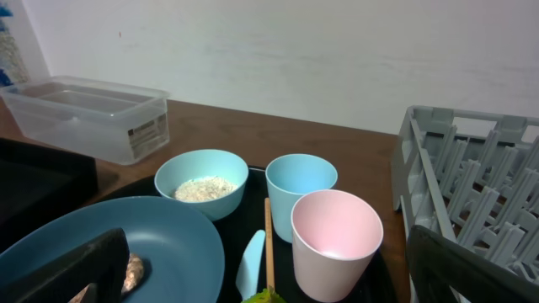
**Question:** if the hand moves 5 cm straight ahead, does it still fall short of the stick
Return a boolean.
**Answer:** True

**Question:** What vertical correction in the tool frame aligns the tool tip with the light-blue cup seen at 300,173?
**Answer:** The TCP, moving up or down in the gripper's own frame to center on the light-blue cup seen at 300,173, needs to go 9.0 cm down.

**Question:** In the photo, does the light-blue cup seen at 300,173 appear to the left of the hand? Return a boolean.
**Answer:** False

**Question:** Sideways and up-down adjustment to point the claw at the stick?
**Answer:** Needs 0.3 cm right and 15.4 cm down to point at the stick.

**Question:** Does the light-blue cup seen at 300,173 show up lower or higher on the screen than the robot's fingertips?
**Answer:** In the frame, the light-blue cup seen at 300,173 appears higher than the robot's fingertips.

